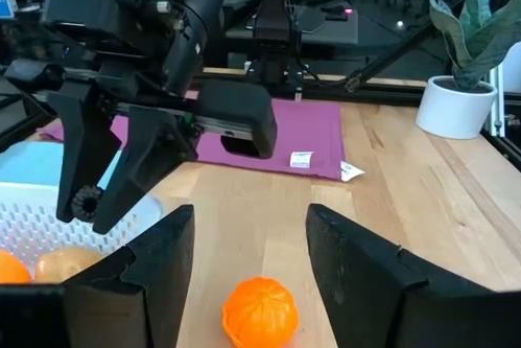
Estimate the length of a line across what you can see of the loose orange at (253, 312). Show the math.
Real size ≈ 5.3 cm
Edges: (222, 312), (298, 312)
Apparent size = 298 − 222 = 76 px
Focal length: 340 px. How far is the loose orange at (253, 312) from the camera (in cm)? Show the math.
Depth = focal length × real size / apparent size = 340 × 5.3 / 76 = 23.7 cm
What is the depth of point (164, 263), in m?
0.070
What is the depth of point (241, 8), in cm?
99.1
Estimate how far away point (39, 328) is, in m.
0.035
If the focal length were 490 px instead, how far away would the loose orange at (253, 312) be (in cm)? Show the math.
Depth = focal length × real size / apparent size = 490 × 5.3 / 76 = 34.2 cm
